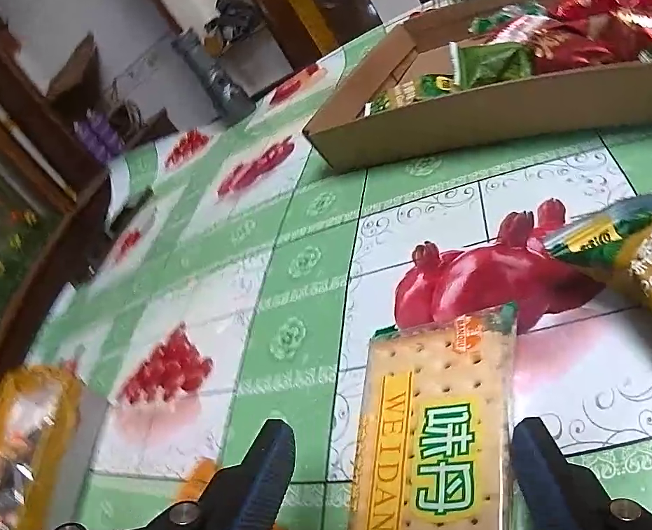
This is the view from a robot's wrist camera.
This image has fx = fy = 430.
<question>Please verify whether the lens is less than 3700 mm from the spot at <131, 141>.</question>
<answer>yes</answer>
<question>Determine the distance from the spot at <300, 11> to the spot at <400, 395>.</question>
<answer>about 1465 mm</answer>
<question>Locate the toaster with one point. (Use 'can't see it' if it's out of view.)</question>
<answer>can't see it</answer>
